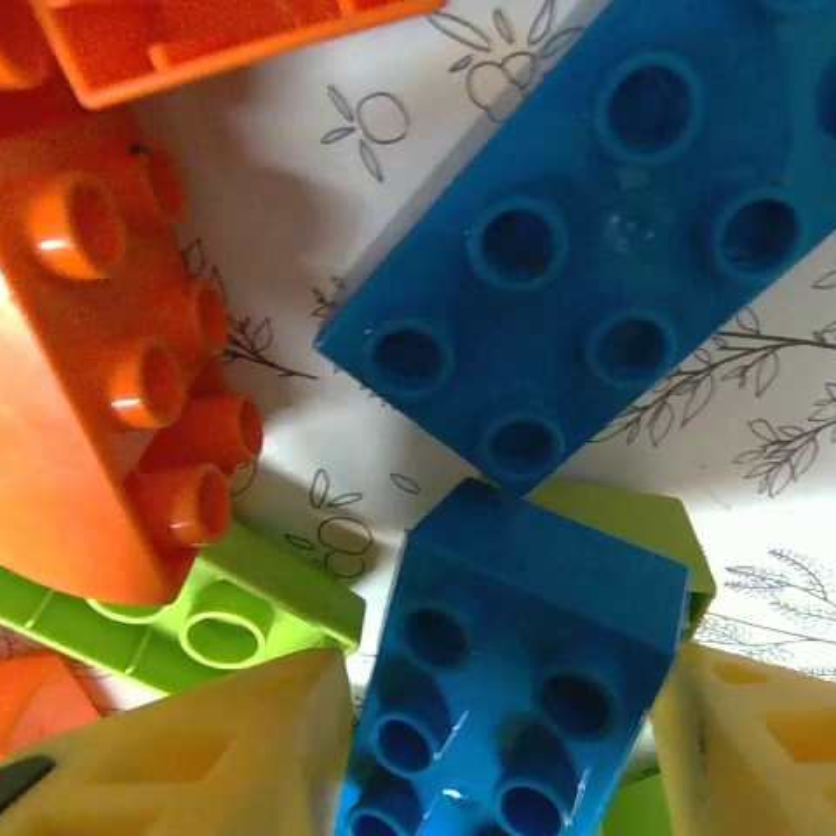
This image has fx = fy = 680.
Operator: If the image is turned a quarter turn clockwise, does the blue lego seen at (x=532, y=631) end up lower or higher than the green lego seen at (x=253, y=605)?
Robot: lower
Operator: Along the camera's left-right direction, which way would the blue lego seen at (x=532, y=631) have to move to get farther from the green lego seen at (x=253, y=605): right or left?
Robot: right
